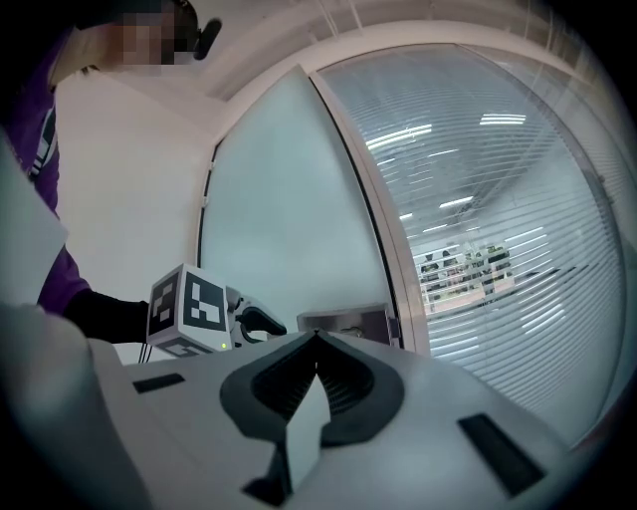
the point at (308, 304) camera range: 39 cm
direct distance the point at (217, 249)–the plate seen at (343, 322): 67 cm
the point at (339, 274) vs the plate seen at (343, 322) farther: the point at (339, 274)
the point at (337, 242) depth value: 38 cm
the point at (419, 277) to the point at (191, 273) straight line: 37 cm
